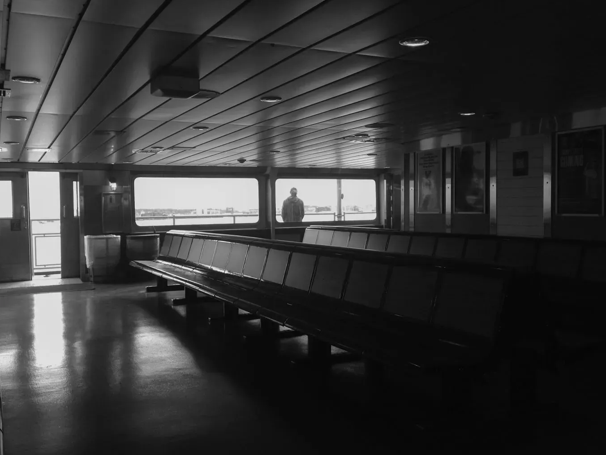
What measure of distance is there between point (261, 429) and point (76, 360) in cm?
266

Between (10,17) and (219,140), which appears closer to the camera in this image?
(10,17)

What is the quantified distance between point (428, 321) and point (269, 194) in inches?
443

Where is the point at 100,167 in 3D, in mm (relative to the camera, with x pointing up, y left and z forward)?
(1394, 4738, 12388)

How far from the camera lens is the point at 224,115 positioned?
6532 millimetres

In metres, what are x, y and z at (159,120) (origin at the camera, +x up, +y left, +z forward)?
(1.37, 1.85, 6.83)

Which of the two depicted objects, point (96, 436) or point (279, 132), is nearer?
point (96, 436)

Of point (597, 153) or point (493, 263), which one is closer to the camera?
point (493, 263)

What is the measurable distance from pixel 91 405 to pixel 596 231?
6332mm

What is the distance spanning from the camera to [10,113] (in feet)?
20.1

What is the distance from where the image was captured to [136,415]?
3.71 m

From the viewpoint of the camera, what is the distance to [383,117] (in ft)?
22.8

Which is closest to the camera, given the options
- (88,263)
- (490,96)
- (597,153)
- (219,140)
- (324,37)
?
(324,37)

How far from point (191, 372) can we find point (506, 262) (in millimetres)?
3813

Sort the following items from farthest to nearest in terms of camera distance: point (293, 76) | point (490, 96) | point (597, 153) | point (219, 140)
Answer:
point (219, 140) > point (597, 153) > point (490, 96) > point (293, 76)

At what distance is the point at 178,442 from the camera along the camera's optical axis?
3242 millimetres

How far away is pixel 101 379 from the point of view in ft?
15.0

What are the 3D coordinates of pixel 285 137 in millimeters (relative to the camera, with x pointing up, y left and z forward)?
(1456, 283, 8595)

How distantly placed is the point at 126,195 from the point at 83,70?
873 cm

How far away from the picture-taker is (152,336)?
6133 mm

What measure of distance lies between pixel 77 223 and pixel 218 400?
9.77 m

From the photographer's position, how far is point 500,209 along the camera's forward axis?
8512 millimetres

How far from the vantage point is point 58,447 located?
3.23 metres
